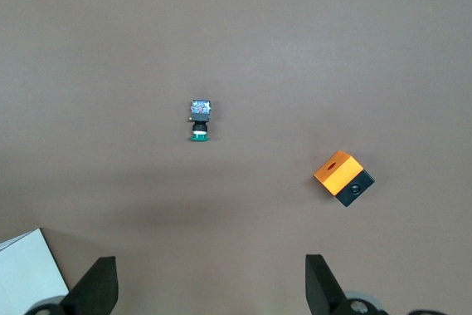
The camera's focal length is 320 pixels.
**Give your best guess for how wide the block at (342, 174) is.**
Approximately 8.4 cm

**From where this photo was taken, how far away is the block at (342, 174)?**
Approximately 57.5 cm

